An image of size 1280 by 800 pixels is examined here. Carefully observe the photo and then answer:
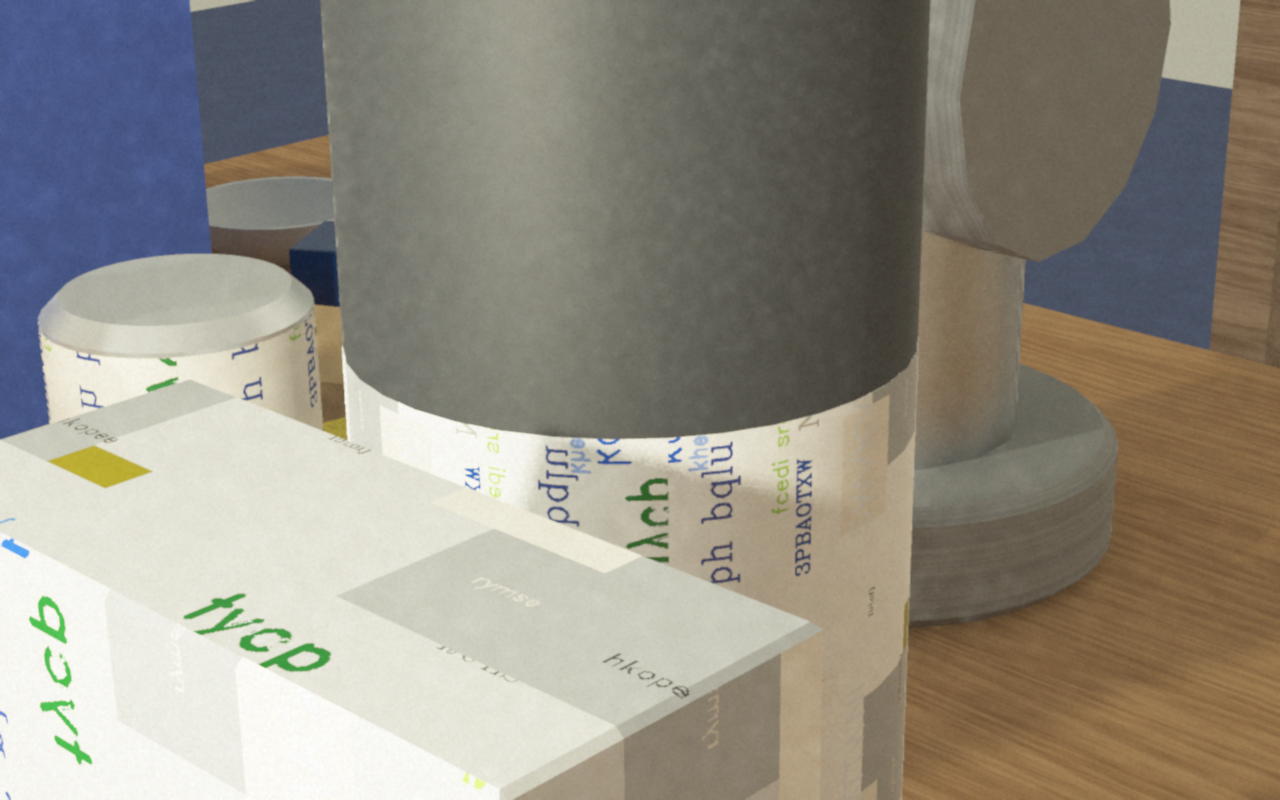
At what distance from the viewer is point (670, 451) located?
0.964ft

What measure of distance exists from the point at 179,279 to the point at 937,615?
236 millimetres

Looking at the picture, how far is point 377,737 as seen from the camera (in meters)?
0.17

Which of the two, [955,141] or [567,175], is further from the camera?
[955,141]

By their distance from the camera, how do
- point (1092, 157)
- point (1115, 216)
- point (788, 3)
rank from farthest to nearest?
point (1115, 216), point (1092, 157), point (788, 3)

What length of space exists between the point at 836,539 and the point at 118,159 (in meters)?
0.38

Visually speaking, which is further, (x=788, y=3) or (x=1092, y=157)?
(x=1092, y=157)

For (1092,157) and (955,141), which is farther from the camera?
(1092,157)

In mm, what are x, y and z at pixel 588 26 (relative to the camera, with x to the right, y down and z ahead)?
(-6, -47, 273)

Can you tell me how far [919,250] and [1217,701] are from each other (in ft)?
0.86

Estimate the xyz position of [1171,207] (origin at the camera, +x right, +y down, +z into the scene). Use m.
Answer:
(1.018, -0.369, 4.158)

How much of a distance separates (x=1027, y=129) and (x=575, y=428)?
278 millimetres

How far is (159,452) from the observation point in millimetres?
218

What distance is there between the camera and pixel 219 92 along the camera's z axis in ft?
16.91

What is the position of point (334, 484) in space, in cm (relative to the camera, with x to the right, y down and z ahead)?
(-3.0, 0.8, 21.0)

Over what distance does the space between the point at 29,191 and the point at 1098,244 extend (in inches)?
137.50

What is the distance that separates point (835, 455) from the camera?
30.6 centimetres

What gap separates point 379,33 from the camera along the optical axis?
0.944 feet

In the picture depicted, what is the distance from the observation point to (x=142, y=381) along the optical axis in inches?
15.87

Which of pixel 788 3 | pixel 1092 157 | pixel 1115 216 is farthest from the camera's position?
pixel 1115 216

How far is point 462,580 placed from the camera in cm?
19.0

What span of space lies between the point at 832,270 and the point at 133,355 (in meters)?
0.16

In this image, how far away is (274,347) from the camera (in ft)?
1.35
